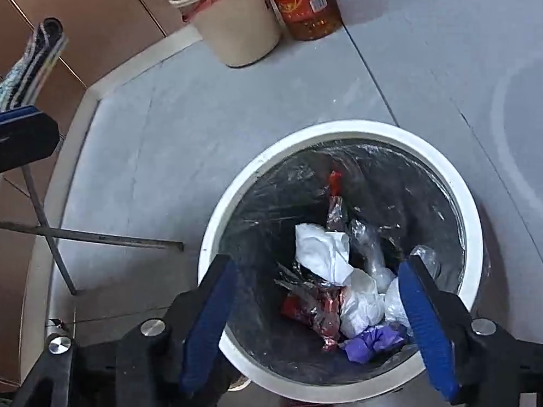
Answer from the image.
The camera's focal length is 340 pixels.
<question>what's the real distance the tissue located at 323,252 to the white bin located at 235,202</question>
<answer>About 112 mm.</answer>
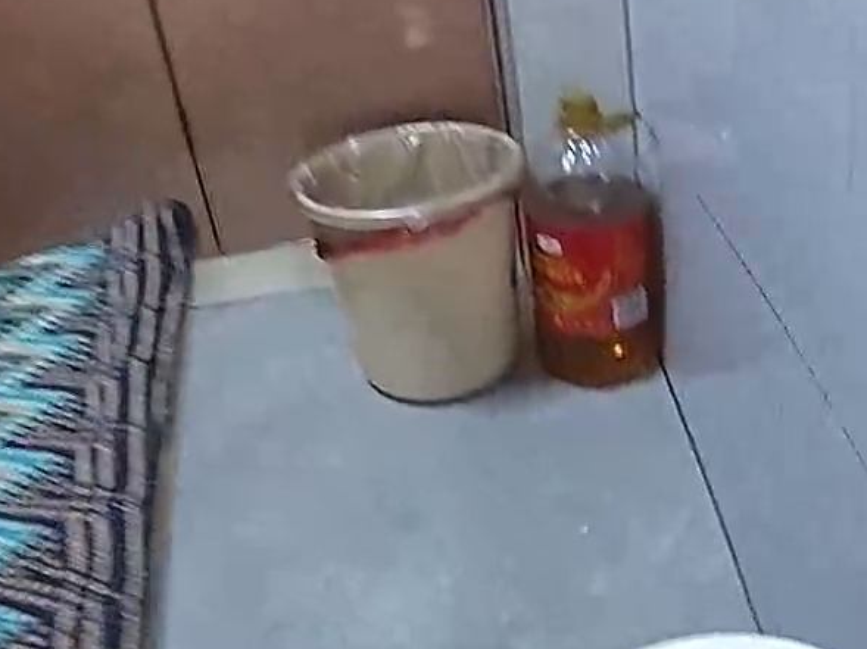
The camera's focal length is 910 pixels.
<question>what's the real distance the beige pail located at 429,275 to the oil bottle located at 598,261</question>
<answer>About 194 mm.</answer>
